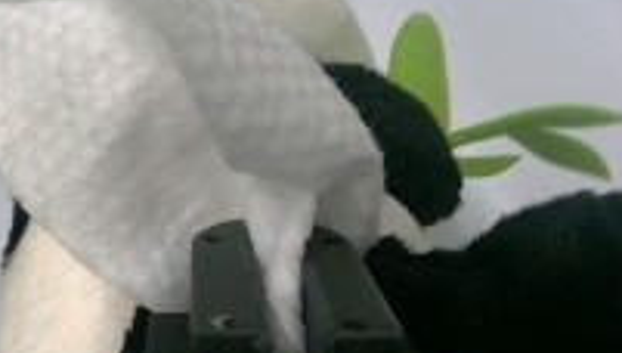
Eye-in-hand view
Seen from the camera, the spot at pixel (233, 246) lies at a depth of 0.098 metres.
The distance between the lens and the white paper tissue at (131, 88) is 0.099 metres.
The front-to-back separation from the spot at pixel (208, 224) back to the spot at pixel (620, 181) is 0.162 metres.
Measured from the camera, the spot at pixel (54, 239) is 0.116 metres away.
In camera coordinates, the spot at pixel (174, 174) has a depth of 0.109 metres.
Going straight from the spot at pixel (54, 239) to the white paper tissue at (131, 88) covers 0.036 metres.
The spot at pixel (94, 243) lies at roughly 0.112 metres from the camera.
